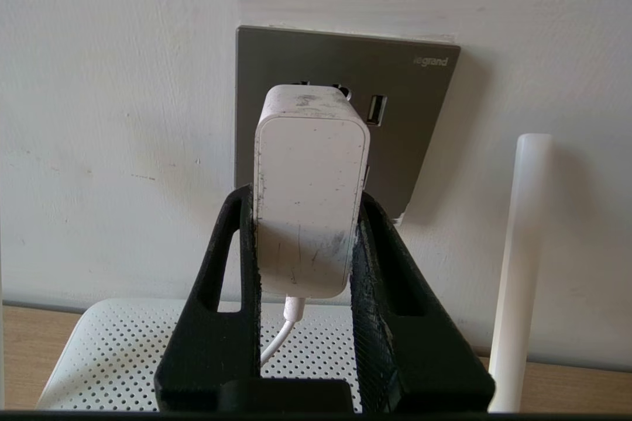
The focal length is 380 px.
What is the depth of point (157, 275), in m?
0.26
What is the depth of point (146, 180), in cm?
21.7
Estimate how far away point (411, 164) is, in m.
0.18
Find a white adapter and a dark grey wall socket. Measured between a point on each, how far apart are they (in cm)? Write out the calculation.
White adapter: at (309, 187), depth ~ 10.5 cm
Dark grey wall socket: at (406, 134), depth ~ 17.6 cm
Difference across the image ~ 6.1 cm
Depth difference = 17.6 - 10.5 = 7.1 cm
Total distance = sqrt(difference across the image**2 + depth difference**2) = sqrt(6.1**2 + 7.1**2) = 9.4 cm
